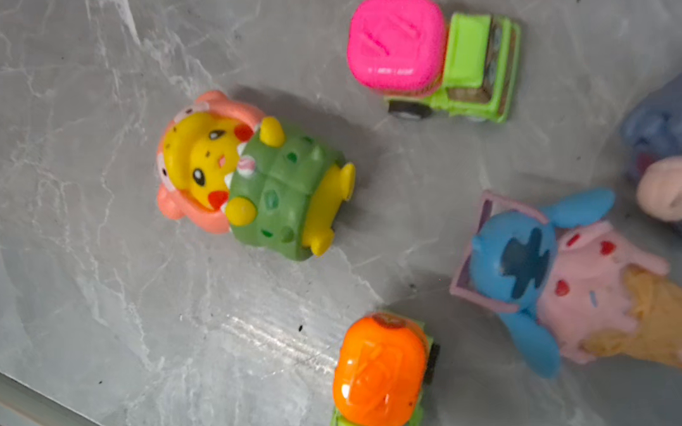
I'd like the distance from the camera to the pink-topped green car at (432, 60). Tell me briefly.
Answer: Roughly 4.8 inches.
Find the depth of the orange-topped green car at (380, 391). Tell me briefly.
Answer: Close to 4.7 inches.
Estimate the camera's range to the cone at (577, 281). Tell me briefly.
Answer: It's about 4.1 inches away.
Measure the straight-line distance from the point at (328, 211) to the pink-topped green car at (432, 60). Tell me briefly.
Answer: I'd say 2.1 inches.
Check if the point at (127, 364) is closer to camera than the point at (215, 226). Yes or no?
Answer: No.
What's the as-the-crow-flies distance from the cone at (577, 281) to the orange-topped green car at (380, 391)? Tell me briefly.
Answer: Roughly 2.4 inches in a straight line.
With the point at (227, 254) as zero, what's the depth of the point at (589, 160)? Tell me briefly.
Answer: Around -1.5 inches, I think.
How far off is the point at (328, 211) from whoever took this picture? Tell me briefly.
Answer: It's about 5.6 inches away.
